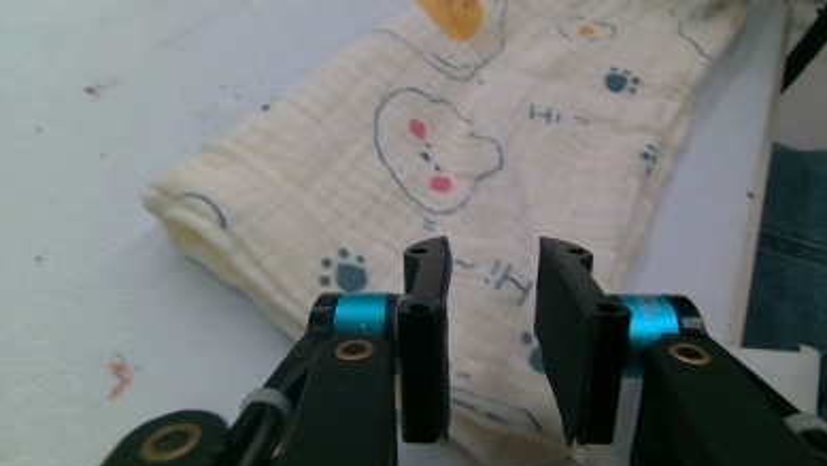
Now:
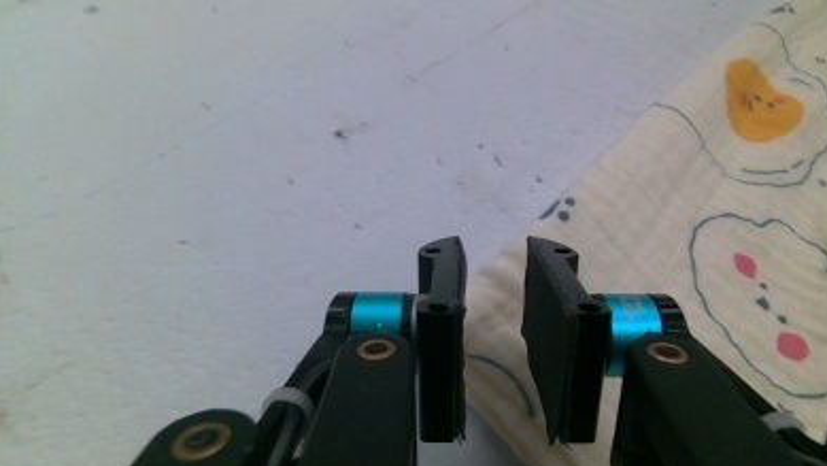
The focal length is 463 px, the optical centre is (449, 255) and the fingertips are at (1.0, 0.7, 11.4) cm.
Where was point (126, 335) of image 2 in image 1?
out of view
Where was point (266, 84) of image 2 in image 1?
[16, 55]
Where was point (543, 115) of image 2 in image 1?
[279, 60]
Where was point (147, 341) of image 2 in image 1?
out of view
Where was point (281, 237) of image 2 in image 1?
[27, 171]
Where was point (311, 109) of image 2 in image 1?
[63, 73]
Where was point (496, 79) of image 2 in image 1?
[242, 38]
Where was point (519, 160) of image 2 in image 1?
[254, 94]
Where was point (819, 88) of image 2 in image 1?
[500, 3]
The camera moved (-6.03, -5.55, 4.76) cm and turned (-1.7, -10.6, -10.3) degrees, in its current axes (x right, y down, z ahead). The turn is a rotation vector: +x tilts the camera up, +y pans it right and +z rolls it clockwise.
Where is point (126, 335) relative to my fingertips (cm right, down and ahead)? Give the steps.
In image 1: out of view, so can't triangulate
Depth by eye ≈ 12.8 cm
Right of the camera = (x − centre x) × depth ÷ focal length = (126 − 449) × 12.8 ÷ 463 = -8.9 cm
Down from the camera = (y − centre y) × depth ÷ focal length = (335 − 255) × 12.8 ÷ 463 = 2.2 cm
From the fingertips = (right, down, depth) − fingertips = (-8.9, 2.2, 12.8) − (1.0, 0.7, 11.4) = (-9.9, 1.5, 1.4) cm
Between the fingers? no
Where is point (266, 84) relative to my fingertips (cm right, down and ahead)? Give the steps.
In image 1: (16, 55)
Lens distortion: small
With the camera's turn undone = (16, 55) rotated by (1.7, 10.6, 10.3) degrees = (186, 7)
Parallax in x = 186 − 266 = -80 px
Pixels from centre = 186 − 449 = -263 px
Depth = (focal length × move right − pixels from centre × move ahead) ÷ parallax = (463 × (-6.03) − (-263) × 4.76) ÷ (-80) = (-2791.89 − (-1251.88)) ÷ (-80) = -1540.01 ÷ (-80) = 19.3 cm
Right of the camera = (x − centre x) × depth ÷ focal length = (266 − 449) × 19.3 ÷ 463 = -7.6 cm
Down from the camera = (y − centre y) × depth ÷ focal length = (84 − 255) × 19.3 ÷ 463 = -7.1 cm
From the fingertips = (right, down, depth) − fingertips = (-7.6, -7.1, 19.3) − (1.0, 0.7, 11.4) = (-8.6, -7.8, 7.9) cm
Between the fingers? no
